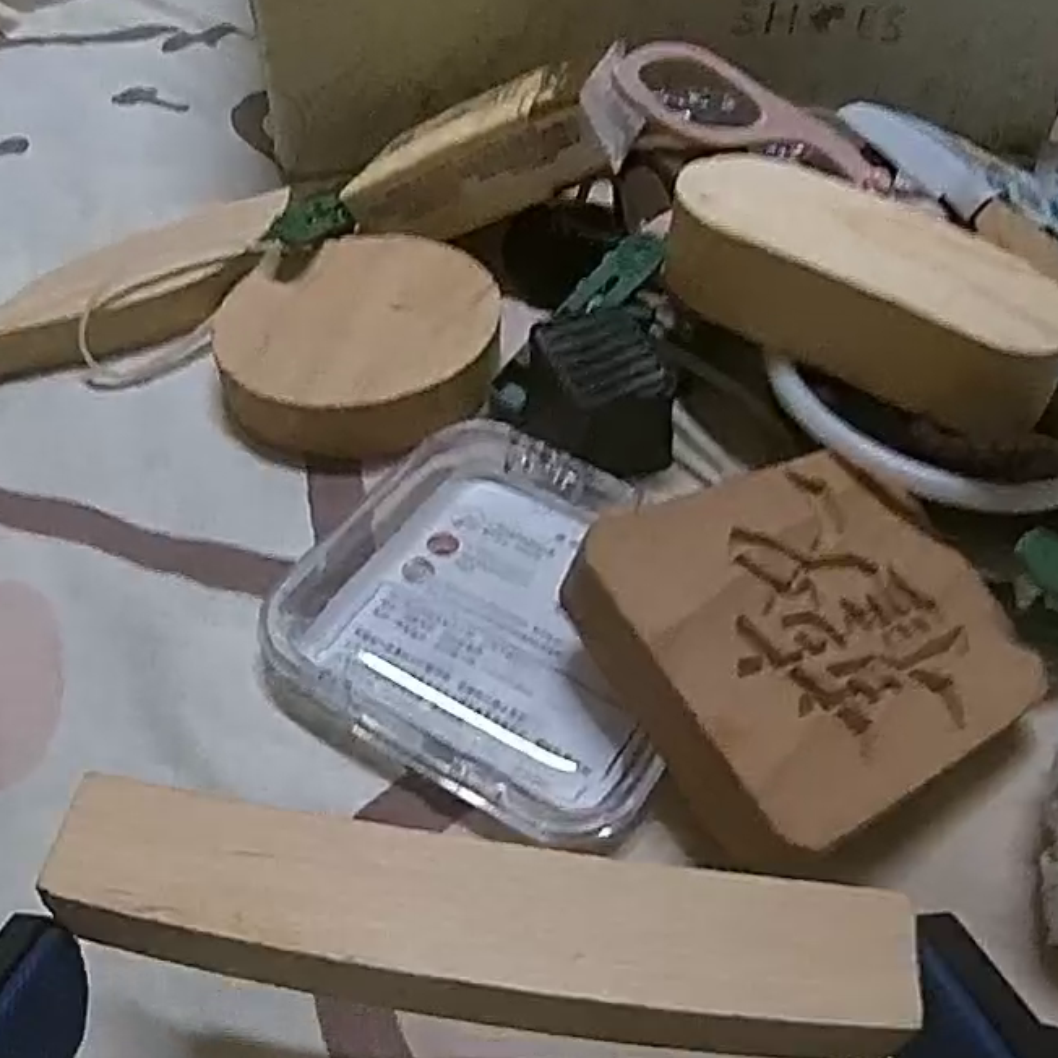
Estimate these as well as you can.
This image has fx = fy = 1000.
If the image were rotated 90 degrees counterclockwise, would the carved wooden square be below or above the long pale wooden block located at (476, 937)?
above

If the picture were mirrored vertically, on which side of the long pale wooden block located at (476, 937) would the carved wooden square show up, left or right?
right

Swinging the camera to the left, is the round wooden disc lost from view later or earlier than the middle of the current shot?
later

